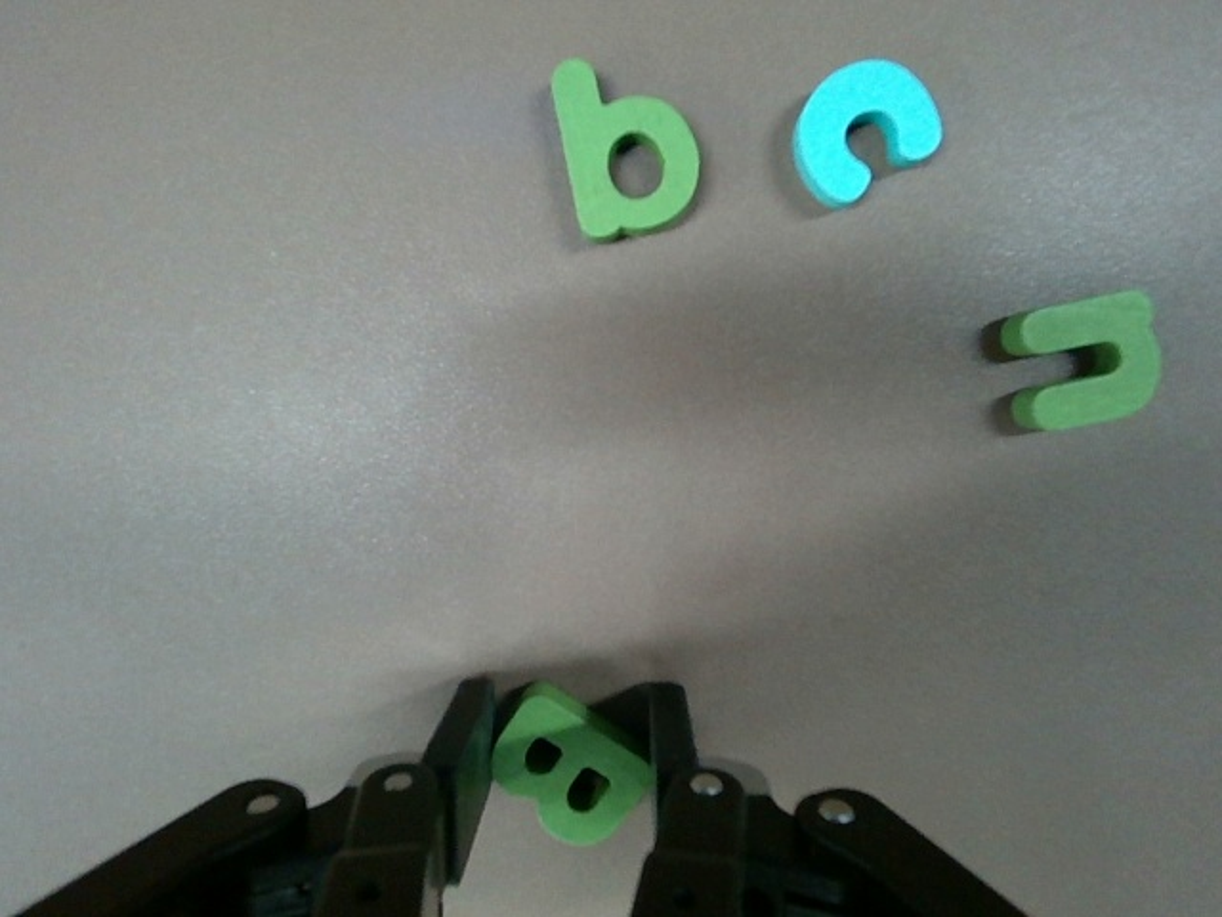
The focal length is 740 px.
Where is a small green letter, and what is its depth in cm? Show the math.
Location: (596, 128)
Edges: (566, 155), (689, 129)
Span in the image = sqrt((689 - 566)**2 + (155 - 129)**2) = 126 px
Actual span ~ 2.3 cm
Distance from the camera = focal length * actual span / span in the image = 740 * 2.3 / 126 = 13.5 cm
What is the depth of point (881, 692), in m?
0.15
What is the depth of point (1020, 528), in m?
0.15
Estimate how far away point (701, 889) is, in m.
0.09
